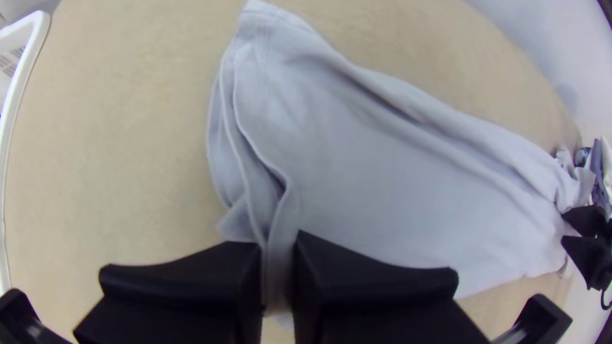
<question>Tell me whether the table located at (x=112, y=140) is closer to the camera than the spot at pixel (x=482, y=132).</question>
<answer>Yes</answer>
<question>Which one is closer up, the spot at pixel (x=367, y=163) or the spot at pixel (x=315, y=255)?</question>
<answer>The spot at pixel (x=315, y=255)</answer>
<question>I need to know: is the spot at pixel (x=120, y=11) over 0.06m from the camera?</question>
<answer>Yes</answer>
